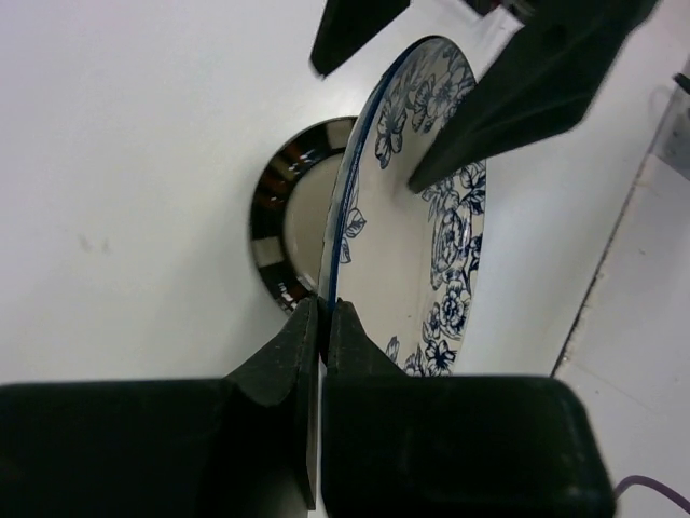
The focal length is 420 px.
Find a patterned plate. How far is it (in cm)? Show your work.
Pixel: (293, 191)
Endpoints: (271, 294), (311, 128)
Size in pixels = √((311 - 271)² + (294 - 128)²) = 171 px
True size ≈ 16.3 cm
Distance from the camera = focal length · true size / size in pixels = 420 · 16.3 / 171 = 40.0 cm
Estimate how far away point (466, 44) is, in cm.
48.1
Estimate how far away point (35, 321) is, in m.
0.362
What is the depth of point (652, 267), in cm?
51.0
